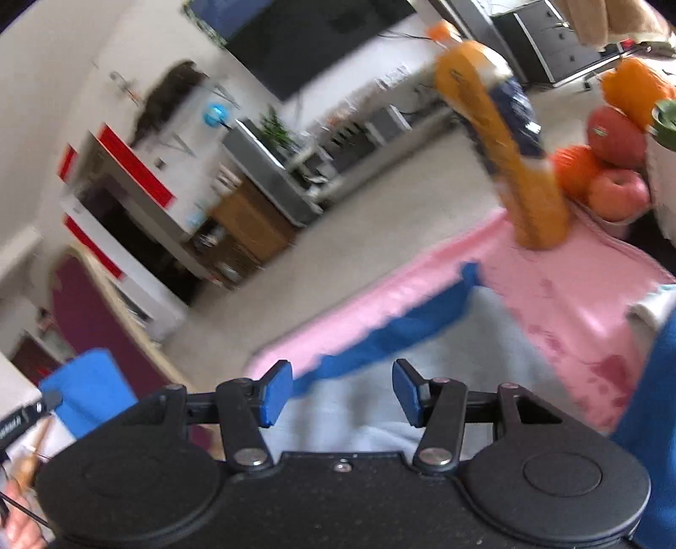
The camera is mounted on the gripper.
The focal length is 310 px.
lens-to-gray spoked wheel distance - Not in frame.
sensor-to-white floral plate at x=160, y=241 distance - Not in frame.
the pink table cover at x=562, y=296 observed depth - 0.9 feet.
